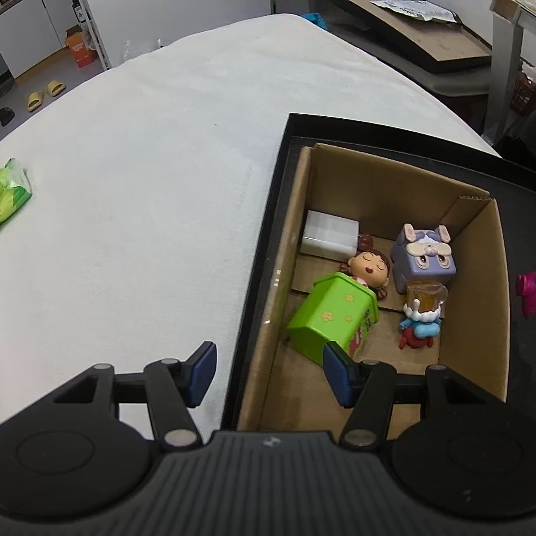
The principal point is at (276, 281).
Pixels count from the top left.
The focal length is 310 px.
**What is the 3D position of the green block toy relative to the camera, given as x, y, z in cm with axes x right, y down, z forward?**
4.5, 2.4, 19.9

